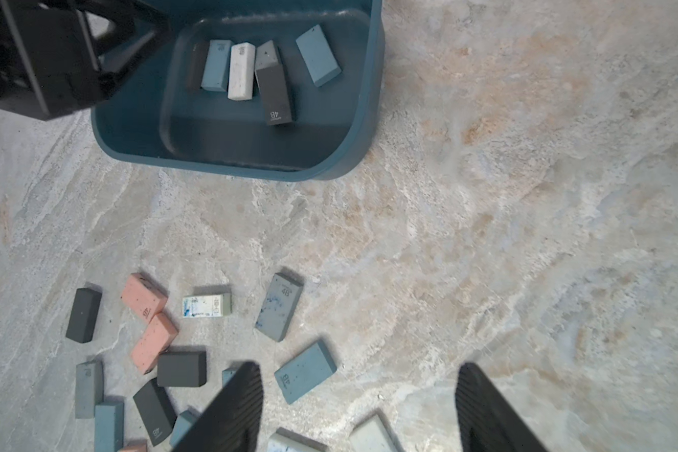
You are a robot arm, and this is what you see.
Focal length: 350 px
Based on the photo, which is farther from the gripper's fingertips: the blue-stained eraser at (310, 368) or the dark eraser at (88, 297)?
Answer: the dark eraser
With respect to the picture, does the white eraser at (242, 52) head down or up to reach the blue-stained eraser at (310, 368)?
Answer: down
Work out the camera-relative left/right, up/down and forward/back move that takes the dark eraser at (88, 297) to the spot where the light-blue eraser at (313, 46) is.
Answer: right 22.4cm, up 21.2cm and back 4.3cm
